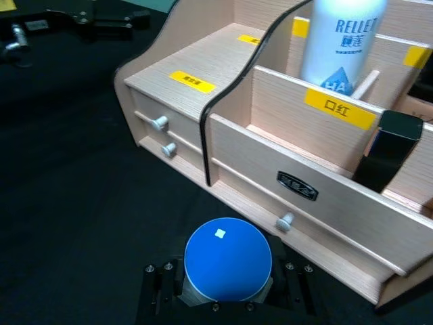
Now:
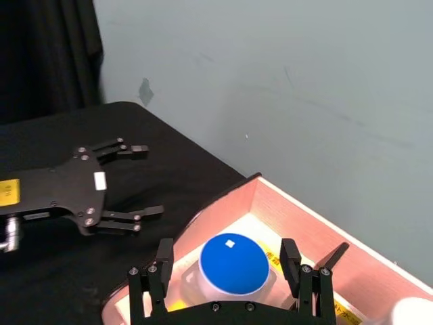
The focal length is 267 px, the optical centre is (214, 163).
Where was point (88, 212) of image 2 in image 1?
[81, 13]
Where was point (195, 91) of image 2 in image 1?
out of view
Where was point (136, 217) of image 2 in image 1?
[126, 18]
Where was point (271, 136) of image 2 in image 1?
out of view
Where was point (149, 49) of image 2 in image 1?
out of view
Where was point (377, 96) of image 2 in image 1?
out of view
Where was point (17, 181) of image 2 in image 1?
out of view
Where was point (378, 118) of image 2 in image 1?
out of view
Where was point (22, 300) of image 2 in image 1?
[52, 131]
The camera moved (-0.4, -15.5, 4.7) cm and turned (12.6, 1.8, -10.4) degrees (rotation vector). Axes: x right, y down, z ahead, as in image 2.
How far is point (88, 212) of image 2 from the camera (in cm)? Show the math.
In image 1: (81, 13)
Lens distortion: small
Without the rotation = (81, 13) rotated by (-12.6, -1.8, 10.4) degrees = (106, 61)
Disparity in y = 61 − 212 = -151 px
Pixels from centre = 61 − 163 = -102 px
Depth = (focal length × move down − pixels from centre × move ahead) ÷ disparity = (267 × (-15.5) − (-102) × 4.7) ÷ (-151) = (-4138.5 − (-479.4)) ÷ (-151) = -3659.1 ÷ (-151) = 24.2 cm
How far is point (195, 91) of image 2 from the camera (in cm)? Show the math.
In image 1: out of view, so can't triangulate
Depth by eye ≈ 55.4 cm
